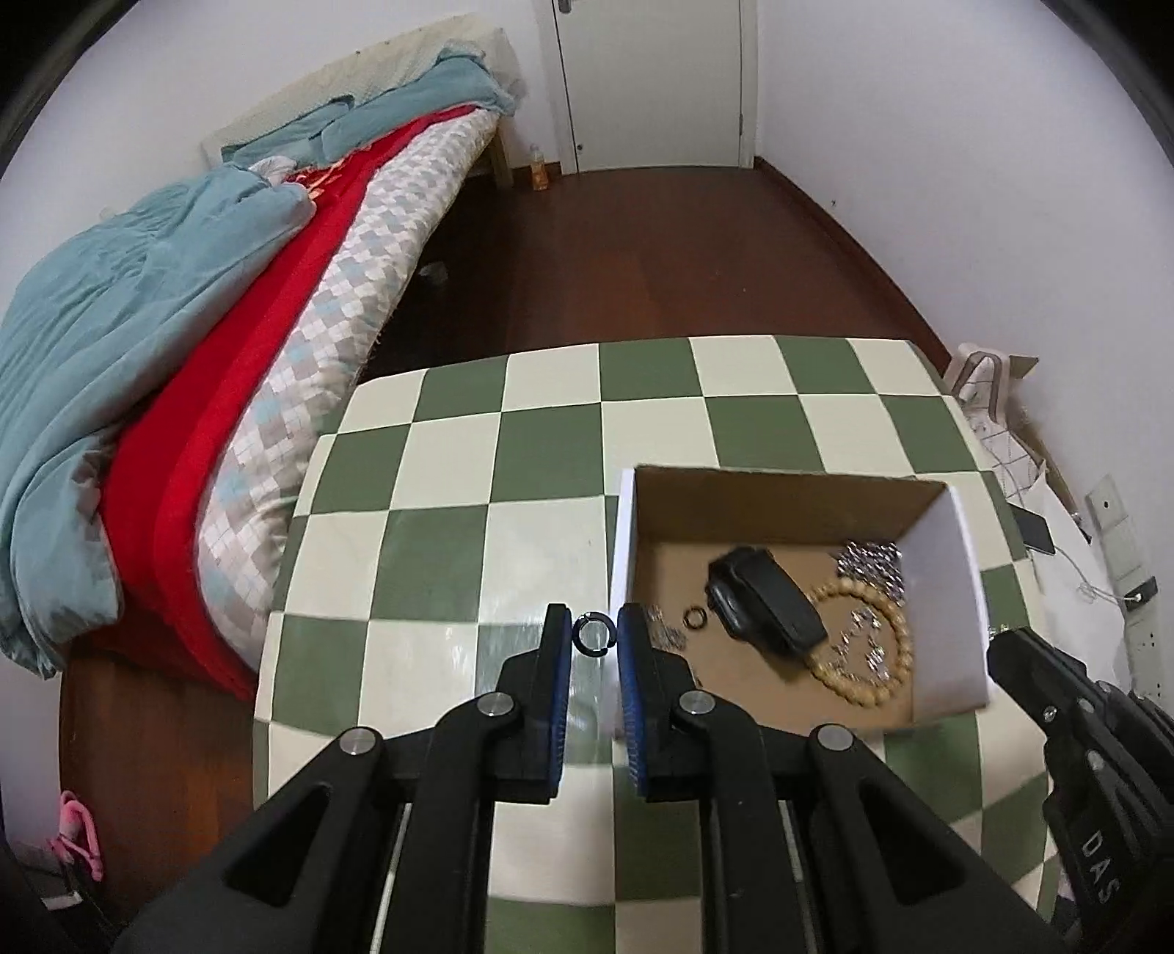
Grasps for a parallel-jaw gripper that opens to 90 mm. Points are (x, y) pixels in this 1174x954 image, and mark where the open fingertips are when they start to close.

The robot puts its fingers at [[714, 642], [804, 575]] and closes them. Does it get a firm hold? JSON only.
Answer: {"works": true}

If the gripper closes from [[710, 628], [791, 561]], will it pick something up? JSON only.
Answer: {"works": true}

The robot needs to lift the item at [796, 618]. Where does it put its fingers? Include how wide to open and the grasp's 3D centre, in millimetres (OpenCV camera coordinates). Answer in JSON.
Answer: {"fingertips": [[699, 564], [821, 649]], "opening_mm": 79, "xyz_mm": [87, 55, 212]}

